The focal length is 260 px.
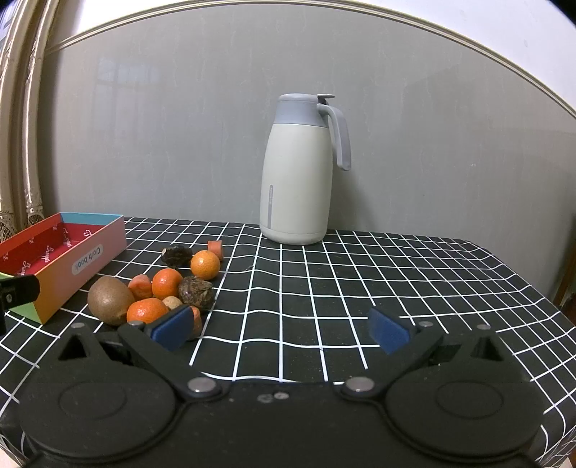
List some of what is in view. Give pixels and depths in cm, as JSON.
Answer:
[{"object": "kiwi", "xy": [107, 301], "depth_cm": 21.2}]

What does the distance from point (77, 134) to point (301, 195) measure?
63.7 cm

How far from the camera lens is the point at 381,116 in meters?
0.50

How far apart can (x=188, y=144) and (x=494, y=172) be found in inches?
30.32

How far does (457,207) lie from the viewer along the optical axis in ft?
1.83

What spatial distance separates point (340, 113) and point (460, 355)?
0.40 m

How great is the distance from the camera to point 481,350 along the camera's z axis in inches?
2.65

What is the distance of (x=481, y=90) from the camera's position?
0.45 metres

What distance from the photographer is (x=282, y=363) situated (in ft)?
0.70

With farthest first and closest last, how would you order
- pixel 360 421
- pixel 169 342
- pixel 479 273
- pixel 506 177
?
pixel 506 177
pixel 479 273
pixel 169 342
pixel 360 421

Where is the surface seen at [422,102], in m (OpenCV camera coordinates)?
(0.318, -0.318, 0.483)

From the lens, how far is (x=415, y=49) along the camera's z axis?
43.8 centimetres

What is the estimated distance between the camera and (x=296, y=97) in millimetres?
393

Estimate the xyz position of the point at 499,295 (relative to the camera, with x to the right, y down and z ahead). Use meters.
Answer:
(0.347, 0.084, 0.317)

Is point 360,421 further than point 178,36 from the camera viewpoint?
No

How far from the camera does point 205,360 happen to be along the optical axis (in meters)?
0.21

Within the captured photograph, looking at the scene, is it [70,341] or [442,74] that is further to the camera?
[442,74]

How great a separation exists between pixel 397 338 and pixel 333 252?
14.15 inches
